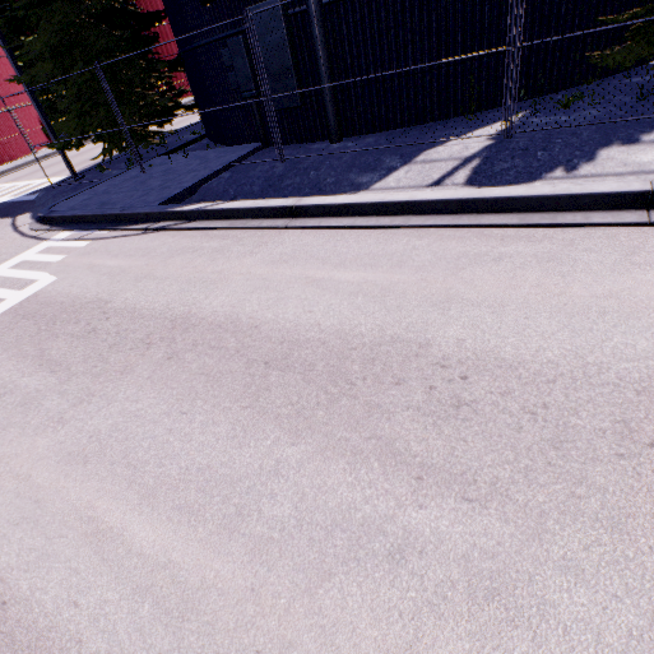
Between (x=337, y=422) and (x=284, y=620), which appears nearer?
(x=284, y=620)

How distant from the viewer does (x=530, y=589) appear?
225cm

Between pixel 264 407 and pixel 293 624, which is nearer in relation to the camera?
pixel 293 624

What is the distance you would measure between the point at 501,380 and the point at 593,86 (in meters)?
10.3

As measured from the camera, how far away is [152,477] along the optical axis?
3.31m

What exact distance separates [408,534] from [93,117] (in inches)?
638

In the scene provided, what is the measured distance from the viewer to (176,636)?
7.57 ft

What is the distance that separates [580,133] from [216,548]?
29.2 ft

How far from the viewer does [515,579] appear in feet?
7.54

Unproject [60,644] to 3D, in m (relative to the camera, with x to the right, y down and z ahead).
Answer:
(-1.68, 2.00, 2.36)

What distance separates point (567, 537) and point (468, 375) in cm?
145

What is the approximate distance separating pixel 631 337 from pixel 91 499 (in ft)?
15.7

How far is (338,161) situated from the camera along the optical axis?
979 centimetres

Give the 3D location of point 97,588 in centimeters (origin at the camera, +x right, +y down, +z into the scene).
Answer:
(-158, 180, 262)

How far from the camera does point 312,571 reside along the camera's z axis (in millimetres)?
2492

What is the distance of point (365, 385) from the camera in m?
3.76

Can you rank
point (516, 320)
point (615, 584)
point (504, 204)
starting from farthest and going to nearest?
point (504, 204), point (516, 320), point (615, 584)

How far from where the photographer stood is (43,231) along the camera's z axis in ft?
35.5

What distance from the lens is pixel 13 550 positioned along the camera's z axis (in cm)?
296

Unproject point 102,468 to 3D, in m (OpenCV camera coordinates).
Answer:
(-2.03, 1.28, 3.49)

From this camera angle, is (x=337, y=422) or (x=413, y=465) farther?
(x=337, y=422)

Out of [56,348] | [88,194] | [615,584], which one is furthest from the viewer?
[88,194]

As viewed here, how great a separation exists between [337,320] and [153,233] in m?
5.85
